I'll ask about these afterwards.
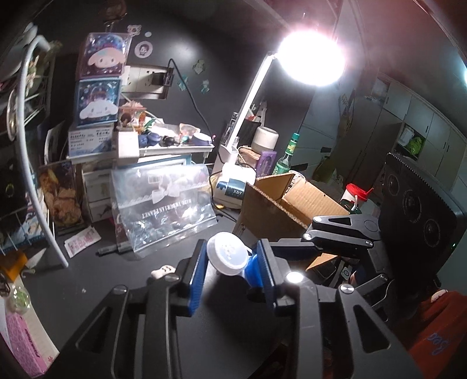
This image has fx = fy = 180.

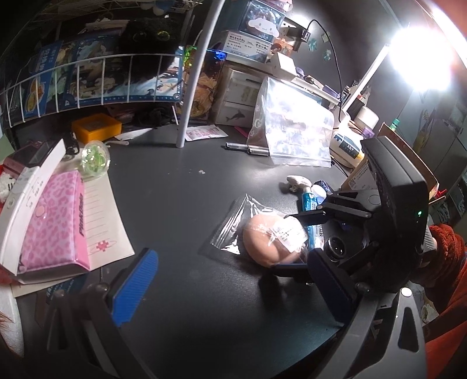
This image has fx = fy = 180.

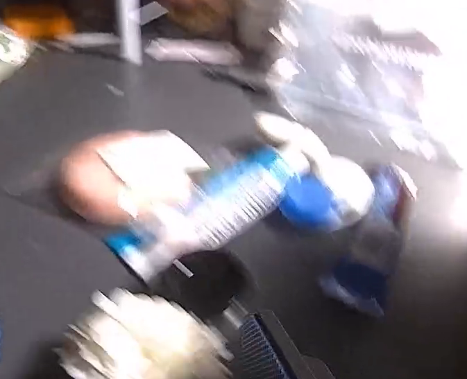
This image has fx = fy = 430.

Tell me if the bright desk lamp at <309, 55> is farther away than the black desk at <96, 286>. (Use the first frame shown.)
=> yes
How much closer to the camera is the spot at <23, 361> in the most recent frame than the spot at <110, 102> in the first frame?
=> 9.2 centimetres
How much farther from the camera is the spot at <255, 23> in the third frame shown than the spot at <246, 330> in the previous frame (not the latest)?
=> 28.1 centimetres
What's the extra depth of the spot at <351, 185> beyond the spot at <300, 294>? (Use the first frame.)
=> ~44.9 centimetres
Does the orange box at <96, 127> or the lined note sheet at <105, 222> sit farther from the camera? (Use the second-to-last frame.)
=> the orange box
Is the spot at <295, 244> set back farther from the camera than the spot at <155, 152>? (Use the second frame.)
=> no
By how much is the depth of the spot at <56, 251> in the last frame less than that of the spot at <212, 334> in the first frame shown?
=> 3.2 centimetres
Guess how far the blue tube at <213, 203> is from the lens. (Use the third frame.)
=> ~21.0 centimetres
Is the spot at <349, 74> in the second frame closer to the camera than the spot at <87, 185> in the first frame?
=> no
